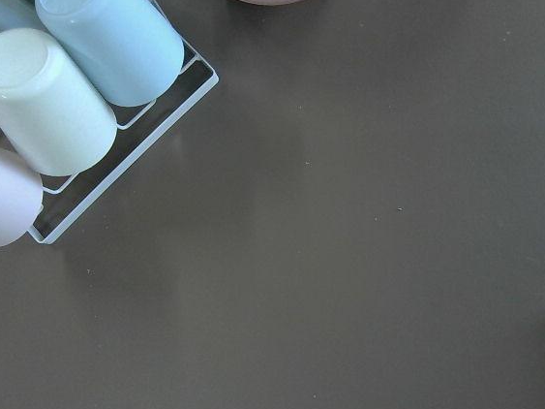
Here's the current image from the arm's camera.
Give me the direct distance from the surface at (332, 38) to the surface at (359, 327). Give it in inches. Roughly is fine. Number only. -> 10
camera to the surface at (425, 170) distance pls
Give it in inches. Roughly is fine. Number only. -> 15
From the camera's point of view, is the surface at (101, 87) or the surface at (431, 112) farther away? -> surface at (431, 112)
From where this photo was taken, how far away is the surface at (88, 254) in inches? Roughly is fine. Number only. -> 17
